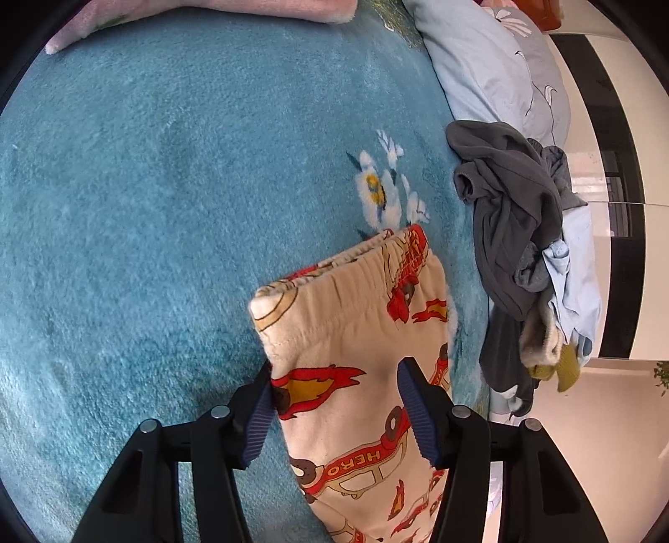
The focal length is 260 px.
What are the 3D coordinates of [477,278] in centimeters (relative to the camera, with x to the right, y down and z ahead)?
(18.7, -2.0, 31.1)

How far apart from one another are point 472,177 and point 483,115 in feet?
0.42

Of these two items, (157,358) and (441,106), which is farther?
(441,106)

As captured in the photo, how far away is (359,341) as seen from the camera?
12.5 centimetres

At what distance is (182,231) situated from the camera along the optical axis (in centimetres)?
8.5

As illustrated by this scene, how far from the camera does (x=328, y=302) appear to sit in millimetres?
111

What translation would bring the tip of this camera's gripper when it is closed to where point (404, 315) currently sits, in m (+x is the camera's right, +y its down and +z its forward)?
(0.040, -0.022, 0.020)

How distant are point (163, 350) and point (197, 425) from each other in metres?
0.03

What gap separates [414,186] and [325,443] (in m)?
0.20

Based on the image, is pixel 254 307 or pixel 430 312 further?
pixel 430 312

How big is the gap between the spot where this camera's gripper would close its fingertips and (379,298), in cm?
3.9

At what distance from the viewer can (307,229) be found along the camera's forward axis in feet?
0.42

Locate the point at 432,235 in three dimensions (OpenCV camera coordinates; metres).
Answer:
(0.086, -0.053, 0.220)

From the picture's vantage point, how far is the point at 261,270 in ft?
0.36

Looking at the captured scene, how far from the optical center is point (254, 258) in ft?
0.35

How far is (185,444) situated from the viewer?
2.40 inches

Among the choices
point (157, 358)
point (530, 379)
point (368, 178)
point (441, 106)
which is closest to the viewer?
point (157, 358)

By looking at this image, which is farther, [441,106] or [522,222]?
[441,106]

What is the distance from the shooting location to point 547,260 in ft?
0.80

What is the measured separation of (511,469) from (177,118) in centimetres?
18.0

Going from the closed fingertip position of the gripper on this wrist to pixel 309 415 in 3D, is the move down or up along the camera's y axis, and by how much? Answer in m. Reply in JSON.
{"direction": "down", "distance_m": 0.020}

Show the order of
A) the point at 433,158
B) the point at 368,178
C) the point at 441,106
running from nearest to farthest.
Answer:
the point at 368,178
the point at 433,158
the point at 441,106

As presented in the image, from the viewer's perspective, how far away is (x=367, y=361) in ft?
0.42

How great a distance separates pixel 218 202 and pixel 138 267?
0.04m

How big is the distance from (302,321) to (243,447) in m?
0.05

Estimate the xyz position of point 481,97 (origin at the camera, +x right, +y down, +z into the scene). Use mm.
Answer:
(201, -276, 241)

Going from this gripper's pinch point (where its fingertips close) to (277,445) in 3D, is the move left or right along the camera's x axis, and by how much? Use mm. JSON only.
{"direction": "left", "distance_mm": 31}
